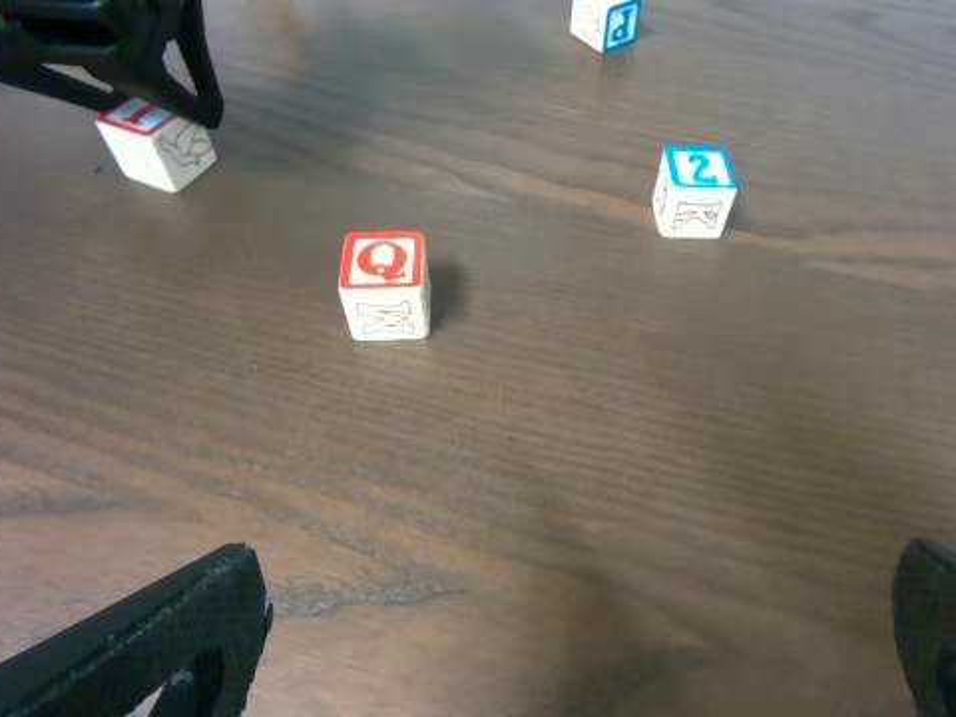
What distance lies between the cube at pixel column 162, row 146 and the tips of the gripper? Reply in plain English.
Distance from the fingertips to the cube at pixel column 162, row 146: 0.288 meters.

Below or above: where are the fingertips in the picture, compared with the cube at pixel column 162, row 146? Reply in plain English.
The fingertips appear below the cube at pixel column 162, row 146 in the picture.

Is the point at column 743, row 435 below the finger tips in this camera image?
No.

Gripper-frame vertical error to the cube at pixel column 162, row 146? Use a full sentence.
Move the gripper 0.038 meters up.

